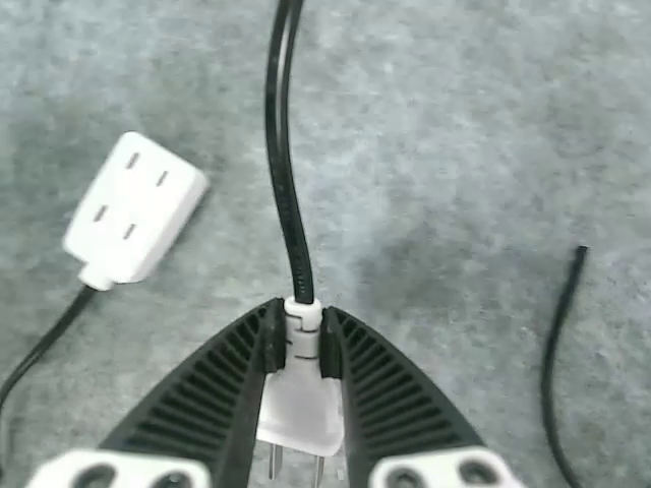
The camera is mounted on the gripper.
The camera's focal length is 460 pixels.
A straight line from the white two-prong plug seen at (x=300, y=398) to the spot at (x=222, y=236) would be 0.079 m long.
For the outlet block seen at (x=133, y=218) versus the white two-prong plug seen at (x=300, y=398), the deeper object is the outlet block.
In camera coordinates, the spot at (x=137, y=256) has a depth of 0.172 m.
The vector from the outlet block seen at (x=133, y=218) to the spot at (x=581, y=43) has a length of 0.198 m.
